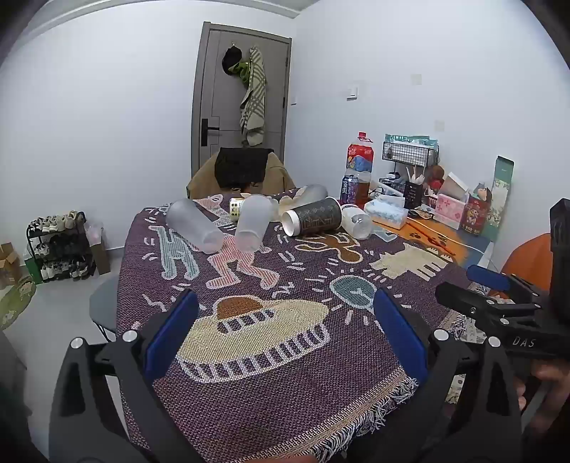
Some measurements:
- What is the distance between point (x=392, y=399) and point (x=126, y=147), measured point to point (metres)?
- 2.008 m
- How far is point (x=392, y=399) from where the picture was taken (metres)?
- 0.166 m
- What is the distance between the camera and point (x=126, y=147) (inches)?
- 52.6 in
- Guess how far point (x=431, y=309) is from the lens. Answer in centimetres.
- 30.0 cm
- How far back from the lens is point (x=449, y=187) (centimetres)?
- 72.6 cm
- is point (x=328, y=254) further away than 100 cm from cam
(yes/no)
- no
